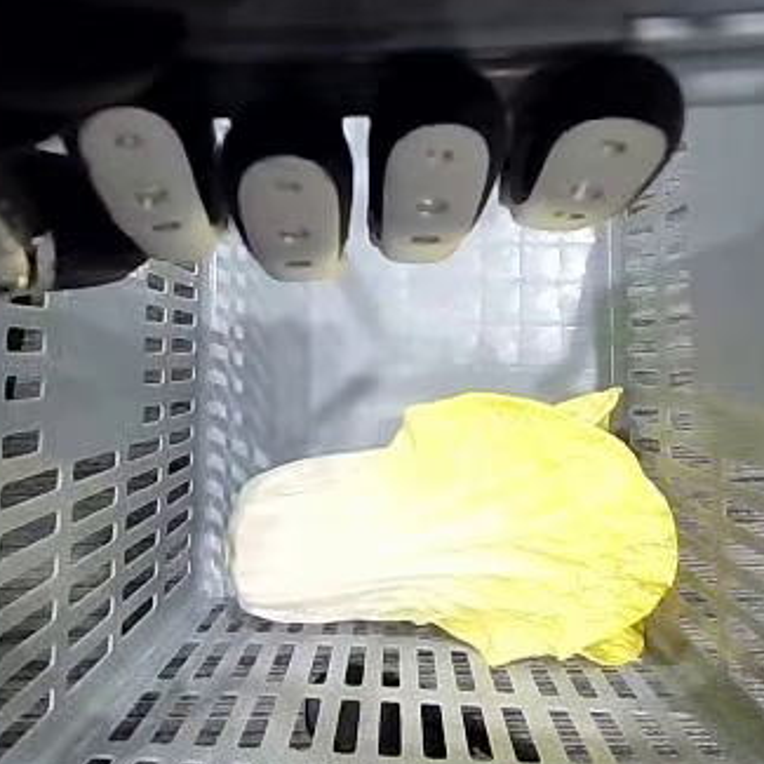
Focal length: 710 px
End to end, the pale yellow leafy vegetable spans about 193 millimeters.
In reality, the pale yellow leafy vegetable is 104 millimeters wide.
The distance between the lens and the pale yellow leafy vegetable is 314 millimeters.
